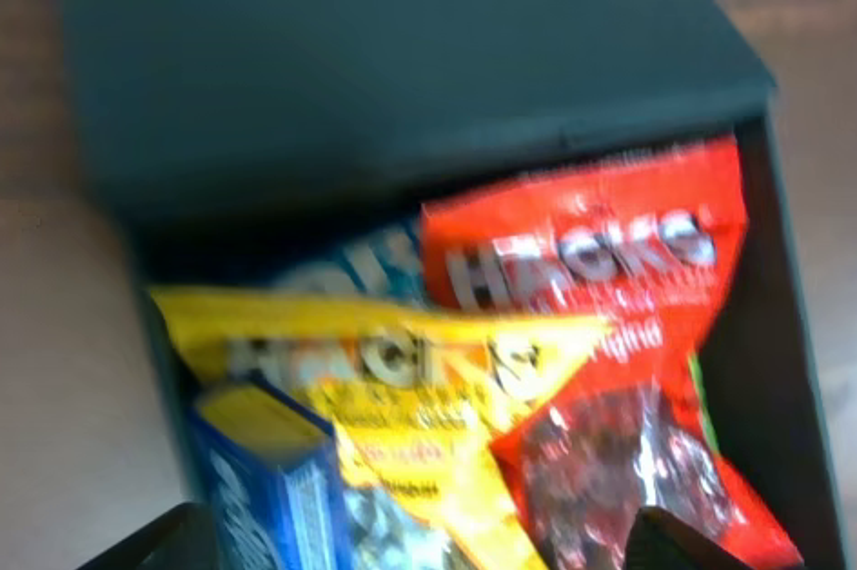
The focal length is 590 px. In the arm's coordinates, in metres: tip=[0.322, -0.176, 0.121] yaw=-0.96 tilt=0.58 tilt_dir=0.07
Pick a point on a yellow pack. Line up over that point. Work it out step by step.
Yellow pack: at (422, 380)
Spot straight below the gripper: (300, 428)
Error right in the image ≈ 0.025 m
Error up in the image ≈ 0.022 m
Image right, in the arm's axes = (cos(yaw), sin(yaw)) = (cos(-0.96), sin(-0.96)) = (0.574, -0.819)
Image up, in the arm's axes = (-sin(yaw), cos(yaw)) = (0.819, 0.574)
Move = error right * image right + error up * image up = 0.025 * (0.574, -0.819) + 0.022 * (0.819, 0.574) = (0.032, -0.008) m
Target = tip + move = (0.322, -0.176) + (0.032, -0.008) = (0.354, -0.184) m
Length of the move = sqrt(0.032^2 + (-0.008)^2) = 0.033 m
Lined up before the move (within 0.02 m)? 0.033 >= 0.02, so no
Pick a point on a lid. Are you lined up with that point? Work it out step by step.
Lid: at (260, 106)
Spot straight below the gripper: (300, 428)
Error right in the image ≈ -0.022 m
Error up in the image ≈ 0.087 m
Image right, in the arm's axes = (cos(yaw), sin(yaw)) = (cos(-0.96), sin(-0.96)) = (0.574, -0.819)
Image up, in the arm's axes = (-sin(yaw), cos(yaw)) = (0.819, 0.574)
Move = error right * image right + error up * image up = -0.022 * (0.574, -0.819) + 0.087 * (0.819, 0.574) = (0.059, 0.068) m
Target = tip + move = (0.322, -0.176) + (0.059, 0.068) = (0.381, -0.108) m
Length of the move = sqrt(0.059^2 + 0.068^2) = 0.090 m
Lined up (within 0.02 m)? 0.090 >= 0.02, so no
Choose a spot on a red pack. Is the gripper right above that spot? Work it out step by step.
Red pack: at (607, 238)
Spot straight below the gripper: (300, 428)
Error right in the image ≈ 0.087 m
Error up in the image ≈ 0.066 m
Image right, in the arm's axes = (cos(yaw), sin(yaw)) = (cos(-0.96), sin(-0.96)) = (0.574, -0.819)
Image up, in the arm's axes = (-sin(yaw), cos(yaw)) = (0.819, 0.574)
Move = error right * image right + error up * image up = 0.087 * (0.574, -0.819) + 0.066 * (0.819, 0.574) = (0.104, -0.033) m
Target = tip + move = (0.322, -0.176) + (0.104, -0.033) = (0.426, -0.209) m
Length of the move = sqrt(0.104^2 + (-0.033)^2) = 0.109 m
Lined up (within 0.02 m)? 0.109 >= 0.02, so no
